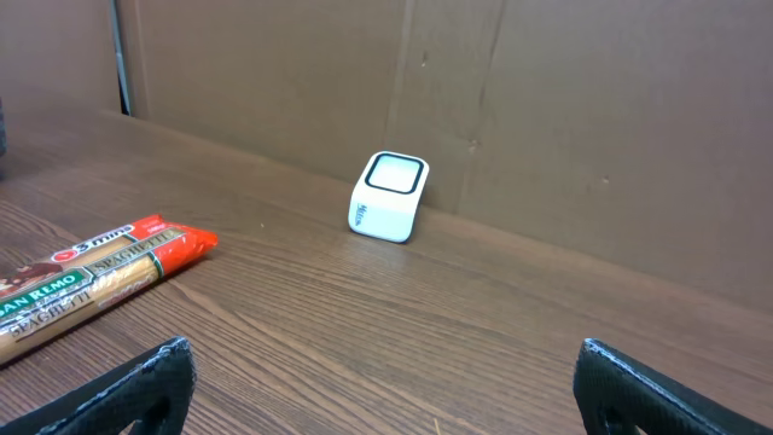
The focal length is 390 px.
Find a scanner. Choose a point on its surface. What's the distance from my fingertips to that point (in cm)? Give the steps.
Where the fingertips would meet: at (382, 360), depth ≈ 9.5 cm
Scanner: at (389, 196), depth ≈ 52.0 cm
Ahead = object depth - fingertip depth = 52.0 - 9.5 = 42.5 cm
Right of the fingertips ≈ 0.9 cm
Down from the fingertips ≈ -6.1 cm
Distance = √(ahead² + right² + down²) = √(42.5² + 0.9² + (-6.1)²) = 42.9 cm
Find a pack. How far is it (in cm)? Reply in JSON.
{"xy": [85, 284], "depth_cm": 32.9}
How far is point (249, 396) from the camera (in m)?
0.290
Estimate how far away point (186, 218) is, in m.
0.516
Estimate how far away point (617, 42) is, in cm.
48.3
